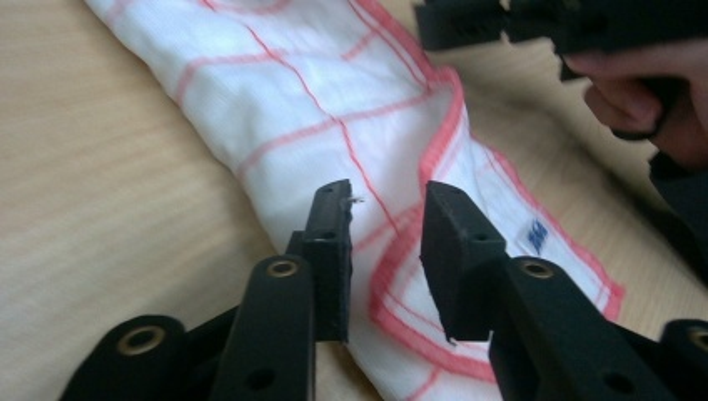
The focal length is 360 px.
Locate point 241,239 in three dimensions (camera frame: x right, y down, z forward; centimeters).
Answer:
(-3.9, 1.4, 12.8)

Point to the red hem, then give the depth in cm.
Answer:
(401,251), 11.8 cm

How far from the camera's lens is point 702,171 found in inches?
7.57

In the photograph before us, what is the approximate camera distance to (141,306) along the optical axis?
107 millimetres

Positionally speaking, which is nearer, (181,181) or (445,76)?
(181,181)

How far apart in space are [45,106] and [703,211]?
315 millimetres

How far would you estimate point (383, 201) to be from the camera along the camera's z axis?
0.130m

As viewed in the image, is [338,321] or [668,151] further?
[668,151]

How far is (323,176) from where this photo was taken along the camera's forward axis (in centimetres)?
12.0

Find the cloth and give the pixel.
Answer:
(334, 107)

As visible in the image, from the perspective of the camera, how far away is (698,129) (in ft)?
0.599

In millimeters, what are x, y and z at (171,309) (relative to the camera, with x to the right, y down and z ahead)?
(-55, 34, 110)

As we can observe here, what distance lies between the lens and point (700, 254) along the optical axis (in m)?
0.227

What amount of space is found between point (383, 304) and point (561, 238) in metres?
0.125

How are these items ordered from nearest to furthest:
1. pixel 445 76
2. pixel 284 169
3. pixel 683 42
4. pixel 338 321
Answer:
pixel 338 321 → pixel 284 169 → pixel 683 42 → pixel 445 76

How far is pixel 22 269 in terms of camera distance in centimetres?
10.2

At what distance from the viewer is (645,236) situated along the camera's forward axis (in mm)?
217

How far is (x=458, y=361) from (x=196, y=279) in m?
0.085

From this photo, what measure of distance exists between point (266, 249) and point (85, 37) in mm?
118
